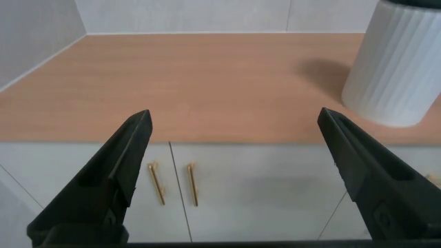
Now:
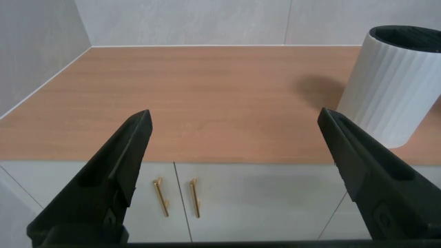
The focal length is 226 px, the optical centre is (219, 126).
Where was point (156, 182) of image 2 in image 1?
[150, 165]
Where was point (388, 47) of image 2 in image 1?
[403, 13]
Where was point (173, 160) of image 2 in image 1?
[169, 140]
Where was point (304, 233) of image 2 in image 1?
[307, 225]
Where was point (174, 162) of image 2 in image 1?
[170, 143]
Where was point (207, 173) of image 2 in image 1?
[206, 155]
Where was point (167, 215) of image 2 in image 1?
[163, 204]
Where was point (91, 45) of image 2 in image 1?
[87, 32]
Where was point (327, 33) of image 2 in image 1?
[330, 19]
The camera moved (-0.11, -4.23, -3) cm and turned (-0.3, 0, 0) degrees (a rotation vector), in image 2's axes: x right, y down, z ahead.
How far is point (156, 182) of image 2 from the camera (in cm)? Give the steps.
In image 1: (150, 165)
Lens distortion: small
Without the rotation = (150, 165) rotated by (0.3, 0, 0) degrees = (150, 164)
Parallax in y = 164 - 182 = -18 px
Pixels from centre = 164 - 126 = 38 px
Depth = (focal length × move down - pixels from centre × move ahead) / parallax = (226 × (-4.23) - 38 × (-3)) / (-18) = (-955.98 - (-114)) / (-18) = -841.98 / (-18) = 46.8 cm
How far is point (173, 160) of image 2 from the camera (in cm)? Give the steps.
In image 1: (169, 140)
Lens distortion: small
Without the rotation = (169, 140) rotated by (0.3, 0, 0) degrees = (169, 139)
Parallax in y = 139 - 160 = -21 px
Pixels from centre = 139 - 126 = 13 px
Depth = (focal length × move down - pixels from centre × move ahead) / parallax = (226 × (-4.23) - 13 × (-3)) / (-21) = (-955.98 - (-39)) / (-21) = -916.98 / (-21) = 43.7 cm
